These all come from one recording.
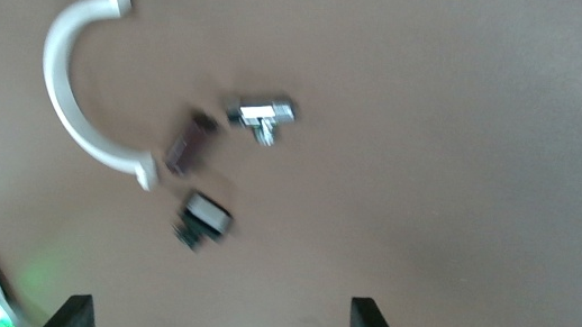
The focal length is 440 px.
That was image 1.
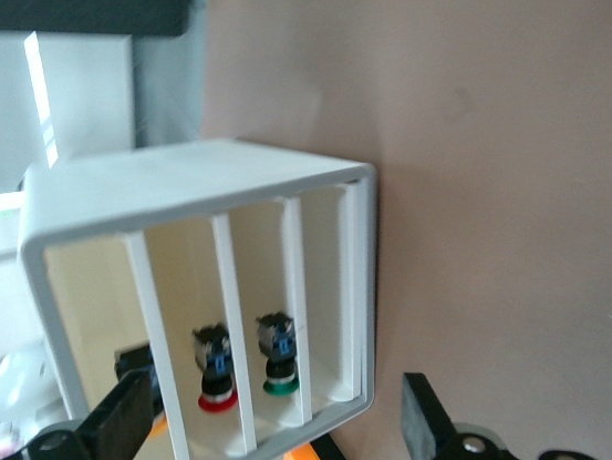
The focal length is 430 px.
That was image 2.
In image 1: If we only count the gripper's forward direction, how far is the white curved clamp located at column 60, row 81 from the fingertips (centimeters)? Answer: 26.6cm
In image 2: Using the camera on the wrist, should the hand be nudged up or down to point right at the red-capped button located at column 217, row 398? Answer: Down
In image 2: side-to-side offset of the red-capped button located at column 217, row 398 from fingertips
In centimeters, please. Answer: 7.1cm left
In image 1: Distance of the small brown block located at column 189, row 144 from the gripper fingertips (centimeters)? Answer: 25.6cm
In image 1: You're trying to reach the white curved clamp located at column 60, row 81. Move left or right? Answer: Left
